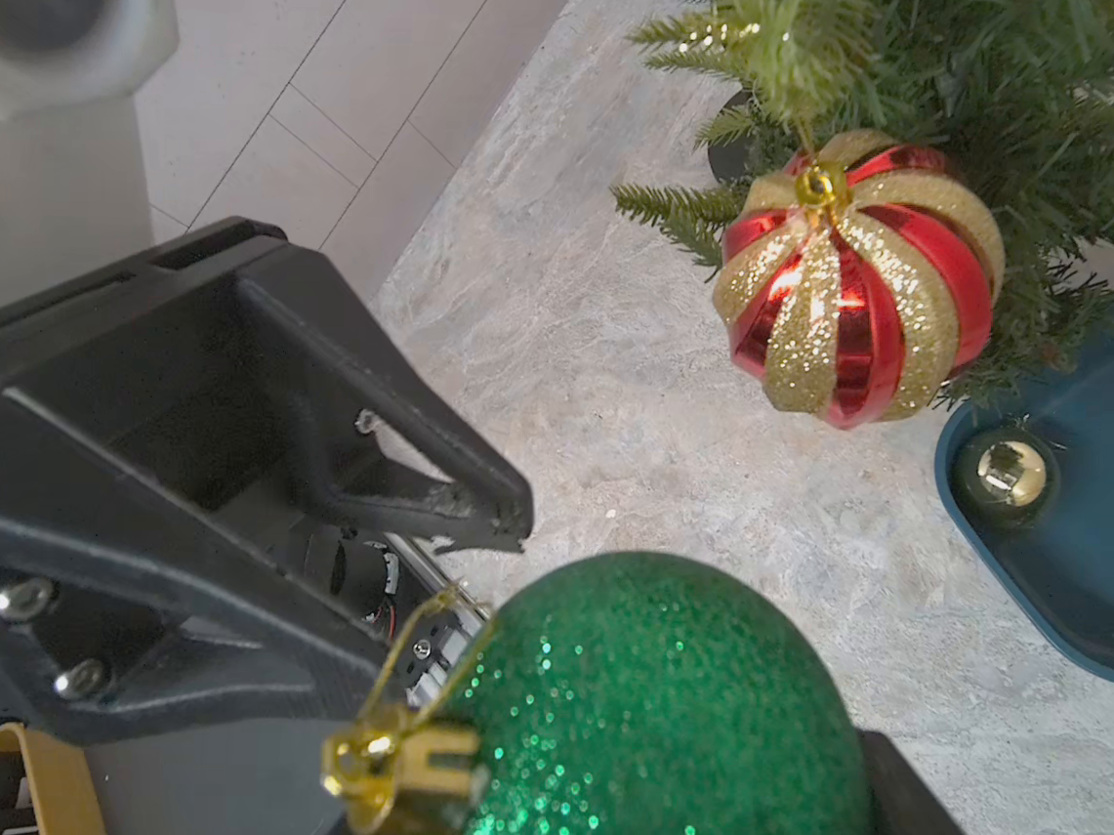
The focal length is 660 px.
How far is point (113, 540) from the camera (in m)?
0.099
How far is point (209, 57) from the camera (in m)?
0.622
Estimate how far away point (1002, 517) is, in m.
0.396
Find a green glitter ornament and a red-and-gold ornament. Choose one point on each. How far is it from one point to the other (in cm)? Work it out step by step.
Green glitter ornament: at (673, 808), depth: about 6.5 cm
Red-and-gold ornament: at (861, 246), depth: about 15.3 cm
Offset across the image: about 8.4 cm
Depth offset = 15.3 - 6.5 = 8.8 cm
Straight-line distance = sqrt(offset across the image^2 + depth offset^2) = sqrt(8.4^2 + 8.8^2) = 12.2 cm
